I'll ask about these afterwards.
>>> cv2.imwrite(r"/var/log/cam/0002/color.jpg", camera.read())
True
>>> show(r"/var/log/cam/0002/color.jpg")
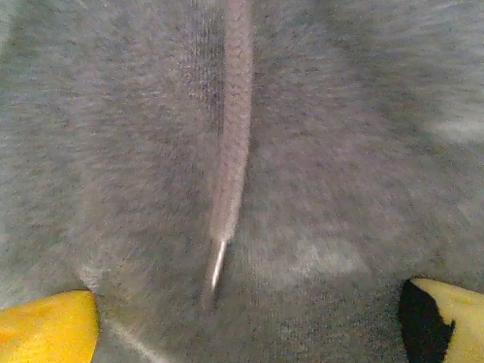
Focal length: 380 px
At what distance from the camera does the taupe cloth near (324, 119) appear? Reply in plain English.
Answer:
Close to 3.5 inches.
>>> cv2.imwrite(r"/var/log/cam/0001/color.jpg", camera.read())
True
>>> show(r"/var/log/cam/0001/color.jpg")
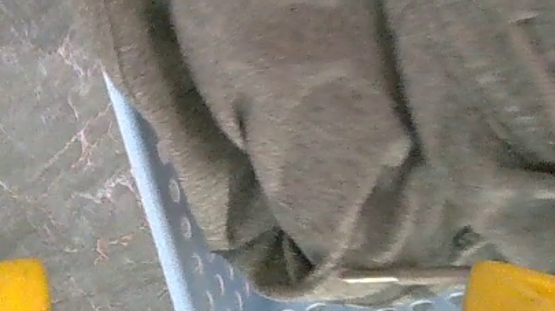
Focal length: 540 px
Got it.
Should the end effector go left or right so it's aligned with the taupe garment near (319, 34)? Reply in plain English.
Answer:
My answer: right.
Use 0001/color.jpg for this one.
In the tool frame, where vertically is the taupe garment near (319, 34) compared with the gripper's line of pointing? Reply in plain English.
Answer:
I'd say 0.6 inches up.
